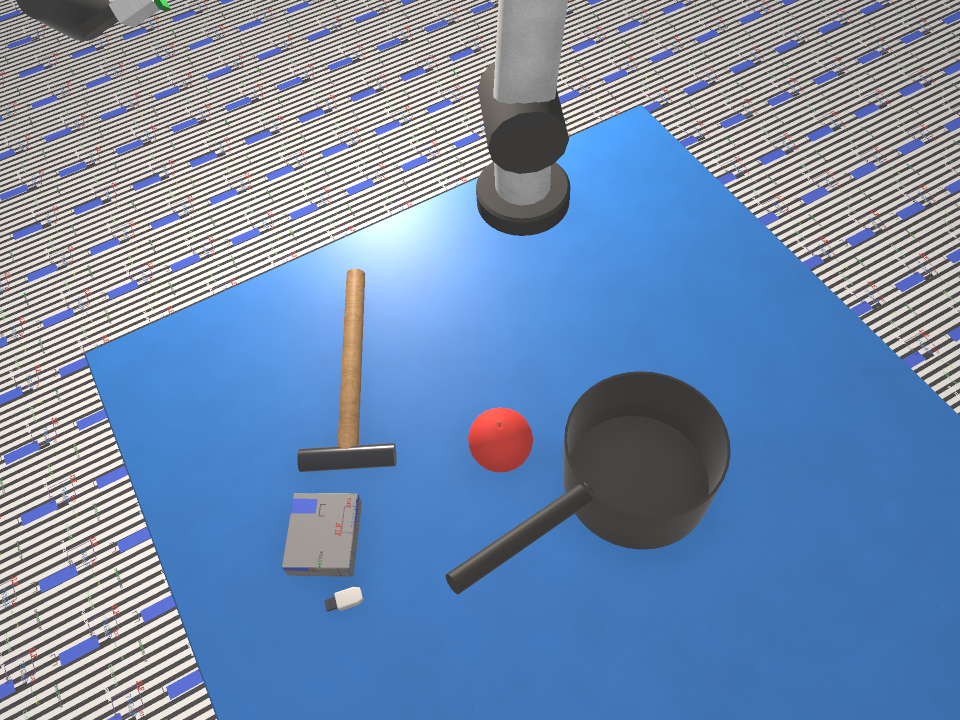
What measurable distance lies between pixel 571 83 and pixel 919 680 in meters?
1.847

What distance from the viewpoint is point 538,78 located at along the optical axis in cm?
95.8

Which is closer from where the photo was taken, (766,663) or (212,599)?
(766,663)

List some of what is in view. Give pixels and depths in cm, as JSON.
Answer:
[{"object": "hammer", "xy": [349, 398], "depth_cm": 99.3}, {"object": "box", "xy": [322, 534], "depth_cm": 90.0}]

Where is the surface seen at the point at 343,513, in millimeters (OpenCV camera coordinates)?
(-149, 167, 912)

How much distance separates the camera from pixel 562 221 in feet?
3.800

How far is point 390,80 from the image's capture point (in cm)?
235.3

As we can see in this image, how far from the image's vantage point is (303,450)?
960 mm

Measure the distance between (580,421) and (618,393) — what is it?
53 millimetres

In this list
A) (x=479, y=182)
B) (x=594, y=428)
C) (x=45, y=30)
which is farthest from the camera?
(x=45, y=30)

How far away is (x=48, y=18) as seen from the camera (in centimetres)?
82.2

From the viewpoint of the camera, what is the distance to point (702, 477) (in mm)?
940

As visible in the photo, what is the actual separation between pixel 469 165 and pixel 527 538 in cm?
151.5

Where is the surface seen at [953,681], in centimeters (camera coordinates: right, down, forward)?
(46.2, 31.4, 81.7)

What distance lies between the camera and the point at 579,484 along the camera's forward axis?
0.850 meters

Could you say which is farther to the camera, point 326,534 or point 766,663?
point 326,534

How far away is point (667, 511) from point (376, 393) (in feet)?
1.216

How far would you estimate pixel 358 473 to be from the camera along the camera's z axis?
96.8 centimetres
